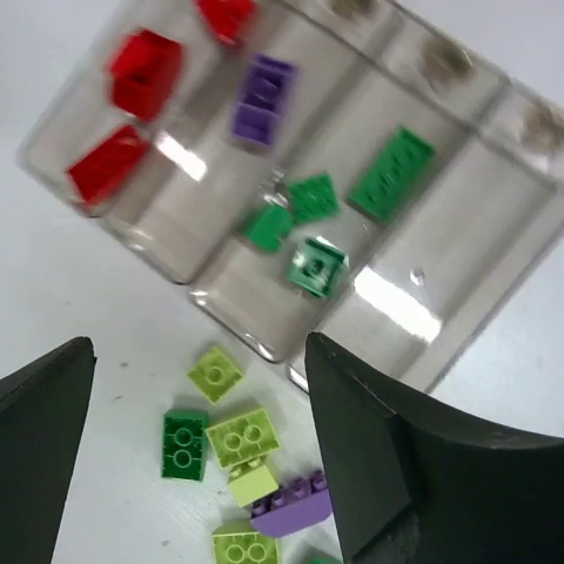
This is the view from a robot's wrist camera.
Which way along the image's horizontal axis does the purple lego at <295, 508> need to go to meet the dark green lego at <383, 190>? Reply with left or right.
right
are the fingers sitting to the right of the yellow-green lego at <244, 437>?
no
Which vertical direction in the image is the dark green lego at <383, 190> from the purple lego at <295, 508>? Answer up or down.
up
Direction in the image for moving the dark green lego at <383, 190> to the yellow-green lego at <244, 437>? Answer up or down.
down
